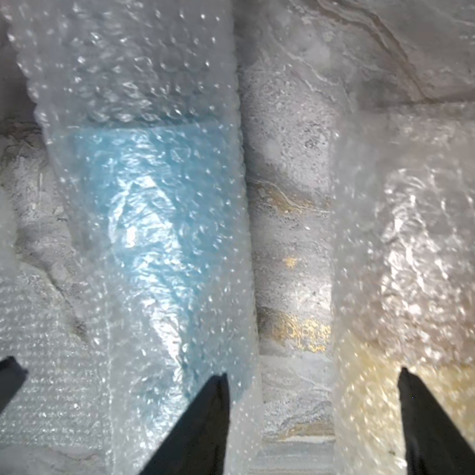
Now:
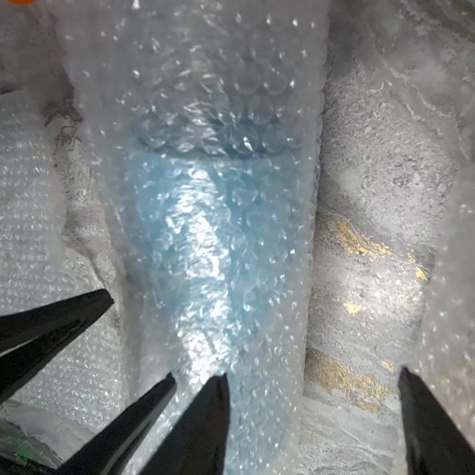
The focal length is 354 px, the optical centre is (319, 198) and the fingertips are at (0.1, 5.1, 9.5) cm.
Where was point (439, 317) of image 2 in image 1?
[344, 236]
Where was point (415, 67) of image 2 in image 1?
[306, 49]
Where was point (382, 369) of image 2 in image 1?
[323, 310]
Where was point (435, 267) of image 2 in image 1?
[337, 200]
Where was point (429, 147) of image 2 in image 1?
[328, 111]
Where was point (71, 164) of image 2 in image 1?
[18, 181]
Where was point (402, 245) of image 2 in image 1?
[321, 197]
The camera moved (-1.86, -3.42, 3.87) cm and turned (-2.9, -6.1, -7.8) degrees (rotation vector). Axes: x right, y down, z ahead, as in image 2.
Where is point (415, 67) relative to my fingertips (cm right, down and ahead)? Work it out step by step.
Match in image 1: (306, 49)
Lens distortion: small
With the camera's turn undone = (306, 49) rotated by (2.9, 6.1, 7.8) degrees = (366, 29)
Shift in x = 366 - 415 = -49 px
Pixels from centre = 366 - 319 = 47 px
Depth = (focal length * move right - pixels from centre * move ahead) / shift = (354 * (-1.86) - 47 * 3.87) / (-49) = (-658.44 - 181.89) / (-49) = -840.33 / (-49) = 17.1 cm
Right of the camera ~ 4.6 cm
Down from the camera ~ -5.9 cm
Offset = (right, down, depth) - fingertips = (4.6, -5.9, 17.1) - (0.1, 5.1, 9.5) = (4.5, -11.0, 7.6) cm
Would closing now pinch that exact spot? no
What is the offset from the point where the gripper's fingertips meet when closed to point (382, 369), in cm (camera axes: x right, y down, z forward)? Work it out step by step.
Match in image 1: (323, 310)
Lens distortion: small
With the camera's turn undone = (323, 310) rotated by (2.9, 6.1, 7.8) degrees = (346, 293)
Shift in y = 293 - 369 = -76 px
Pixels from centre = 293 - 198 = 95 px
Depth = (focal length * move down - pixels from centre * move ahead) / shift = (354 * (-3.42) - 95 * 3.87) / (-76) = (-1210.68 - 367.65) / (-76) = -1578.33 / (-76) = 20.8 cm
Right of the camera ~ 3.7 cm
Down from the camera ~ 9.4 cm
Offset = (right, down, depth) - fingertips = (3.7, 9.4, 20.8) - (0.1, 5.1, 9.5) = (3.6, 4.3, 11.3) cm
Would closing now pinch that exact spot? no
